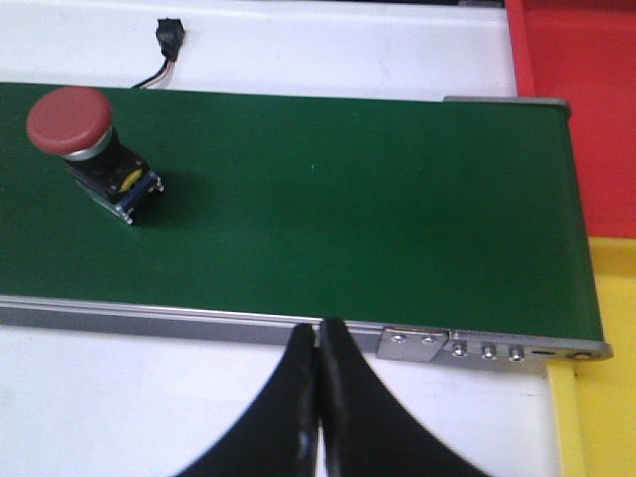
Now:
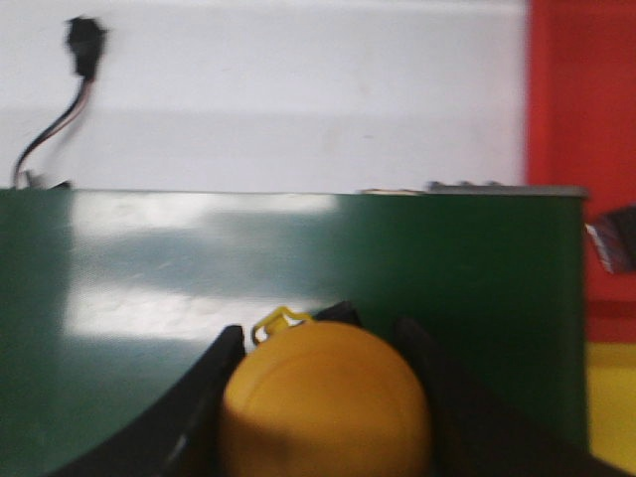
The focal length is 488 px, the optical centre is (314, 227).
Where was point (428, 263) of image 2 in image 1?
[442, 145]
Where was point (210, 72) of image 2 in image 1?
[265, 58]
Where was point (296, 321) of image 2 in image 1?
hidden
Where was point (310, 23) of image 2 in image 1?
[344, 30]
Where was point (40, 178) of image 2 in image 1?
hidden
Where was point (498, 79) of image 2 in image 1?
[490, 68]
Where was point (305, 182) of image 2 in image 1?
hidden
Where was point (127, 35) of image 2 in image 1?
[203, 34]
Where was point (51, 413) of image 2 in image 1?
[136, 241]
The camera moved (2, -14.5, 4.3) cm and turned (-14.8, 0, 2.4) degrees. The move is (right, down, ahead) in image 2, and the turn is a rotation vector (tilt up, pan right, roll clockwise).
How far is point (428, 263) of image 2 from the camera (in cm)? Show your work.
Match in image 1: (442, 145)
Lens distortion: small
With the camera's turn undone = (442, 145) rotated by (14.8, 0, -2.4) degrees = (446, 0)
Shift in y = 0 - 263 = -263 px
Pixels from centre = 0 - 227 = -227 px
Depth = (focal length * move down - pixels from centre * move ahead) / shift = (488 * (-14.5) - (-227) * 4.3) / (-263) = (-7076 - (-976.1)) / (-263) = -6099.9 / (-263) = 23.2 cm
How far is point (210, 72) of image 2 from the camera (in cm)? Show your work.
Match in image 1: (265, 58)
Lens distortion: small
With the camera's turn undone = (265, 58) rotated by (14.8, 0, -2.4) degrees = (247, -98)
Shift in y = -98 - 72 = -170 px
Pixels from centre = -98 - 227 = -325 px
Depth = (focal length * move down - pixels from centre * move ahead) / shift = (488 * (-14.5) - (-325) * 4.3) / (-170) = (-7076 - (-1397.5)) / (-170) = -5678.5 / (-170) = 33.4 cm
